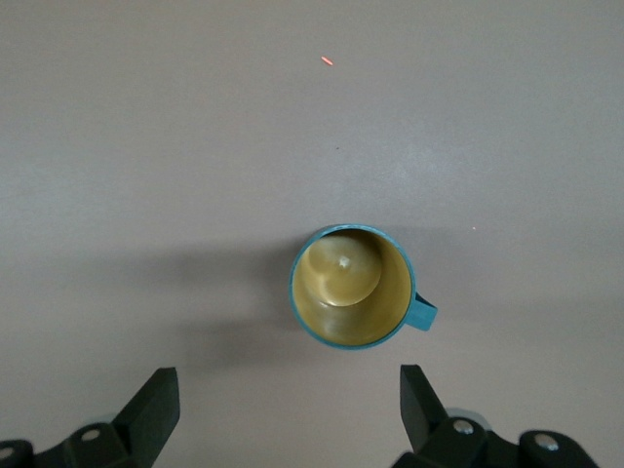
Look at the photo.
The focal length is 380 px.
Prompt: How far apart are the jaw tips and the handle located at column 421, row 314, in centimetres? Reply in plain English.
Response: From the fingertips, the distance to the handle located at column 421, row 314 comes to 12.6 centimetres.

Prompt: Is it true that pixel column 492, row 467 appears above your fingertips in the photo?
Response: No.

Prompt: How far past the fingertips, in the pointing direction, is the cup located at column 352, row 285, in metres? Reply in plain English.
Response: The forward offset of the cup located at column 352, row 285 from the gripper's fingertips along the approach axis is 0.173 metres.

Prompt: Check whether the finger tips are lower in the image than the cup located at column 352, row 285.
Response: Yes.

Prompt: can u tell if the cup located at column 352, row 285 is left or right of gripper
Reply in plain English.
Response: Relative to the end effector, the cup located at column 352, row 285 falls on the right.

